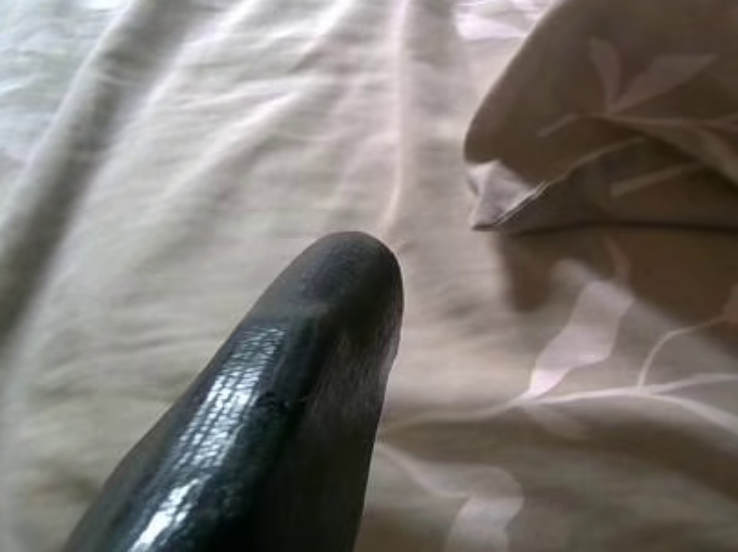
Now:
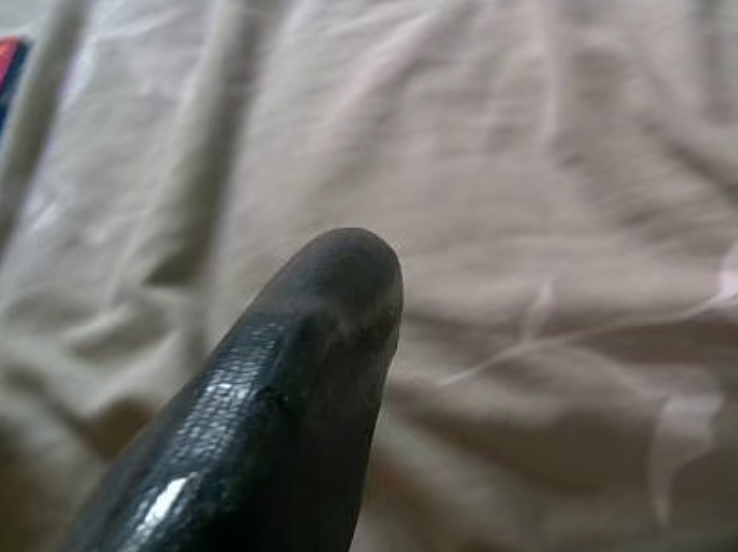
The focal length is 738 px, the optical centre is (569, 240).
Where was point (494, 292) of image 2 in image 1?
hidden
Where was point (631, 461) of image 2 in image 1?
out of view
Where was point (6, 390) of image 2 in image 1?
out of view
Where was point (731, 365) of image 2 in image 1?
[533, 467]
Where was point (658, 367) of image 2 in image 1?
[458, 466]
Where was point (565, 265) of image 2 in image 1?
hidden
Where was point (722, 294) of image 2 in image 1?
[530, 392]
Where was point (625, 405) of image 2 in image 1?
[421, 505]
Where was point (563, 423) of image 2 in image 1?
hidden
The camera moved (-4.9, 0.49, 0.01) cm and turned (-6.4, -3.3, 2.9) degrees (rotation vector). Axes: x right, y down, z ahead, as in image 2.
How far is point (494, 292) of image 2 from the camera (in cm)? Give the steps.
Match in image 1: hidden, so can't triangulate
Estimated depth ≈ 26.2 cm
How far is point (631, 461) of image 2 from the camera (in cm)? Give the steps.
Match in image 1: out of view, so can't triangulate
Estimated depth ≈ 24.6 cm
